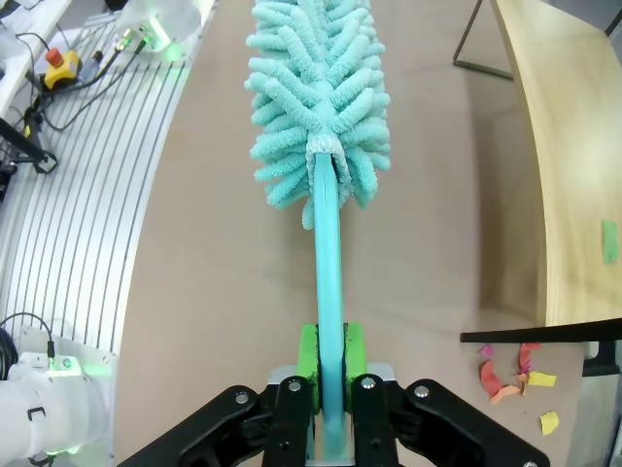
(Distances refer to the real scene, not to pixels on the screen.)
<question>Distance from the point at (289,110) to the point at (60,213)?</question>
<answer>0.653m</answer>
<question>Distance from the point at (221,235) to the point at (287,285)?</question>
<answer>0.098m</answer>
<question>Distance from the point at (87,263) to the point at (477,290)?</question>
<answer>0.616m</answer>
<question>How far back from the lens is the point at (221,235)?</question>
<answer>0.401m</answer>
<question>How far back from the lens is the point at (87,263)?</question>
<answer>0.539m</answer>
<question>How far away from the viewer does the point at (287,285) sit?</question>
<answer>0.385m</answer>
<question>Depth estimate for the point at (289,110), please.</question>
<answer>0.125m</answer>
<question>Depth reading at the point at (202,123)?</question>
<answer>0.440m</answer>
